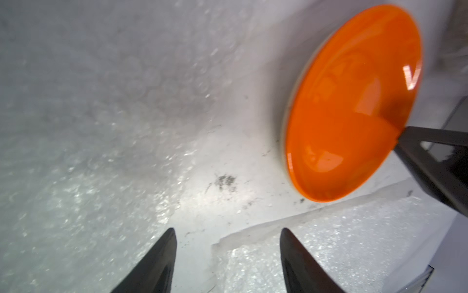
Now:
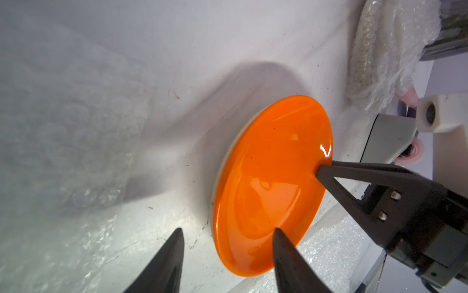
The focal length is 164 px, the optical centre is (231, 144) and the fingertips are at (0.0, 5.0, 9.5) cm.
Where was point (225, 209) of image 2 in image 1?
[299, 118]
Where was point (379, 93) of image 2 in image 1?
out of view
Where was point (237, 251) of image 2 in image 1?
[304, 171]
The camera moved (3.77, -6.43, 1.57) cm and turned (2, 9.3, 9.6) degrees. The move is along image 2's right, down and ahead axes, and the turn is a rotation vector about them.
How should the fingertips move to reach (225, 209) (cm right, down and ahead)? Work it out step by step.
Match in image 1: (299, 118)
Lens distortion: small
Corrected for the turn = (299, 118) rotated by (-2, -9.3, -9.6) degrees = (265, 117)
Shift in y = 117 - 209 = -92 px
Pixels from centre = 117 - 144 = -27 px
Depth = (focal length * move down - pixels from centre * move ahead) / shift = (164 * (-6.43) - (-27) * 1.57) / (-92) = (-1054.52 - (-42.39)) / (-92) = -1012.13 / (-92) = 11.0 cm
Right of the camera ~ -0.4 cm
Down from the camera ~ 4.1 cm
Offset = (right, down, depth) - fingertips = (-0.4, 4.1, 11.0) - (0.0, 5.0, 9.5) = (-0.4, -0.9, 1.5) cm
Between the fingers? no
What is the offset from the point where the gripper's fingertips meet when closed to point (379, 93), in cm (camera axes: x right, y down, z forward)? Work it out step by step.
Match in image 1: out of view, so can't triangulate
Estimated depth ~ 19.0 cm
Right of the camera ~ 17.2 cm
Down from the camera ~ -5.5 cm
Offset = (right, down, depth) - fingertips = (17.2, -5.5, 19.0) - (0.0, 5.0, 9.5) = (17.2, -10.5, 9.5) cm
Between the fingers? no
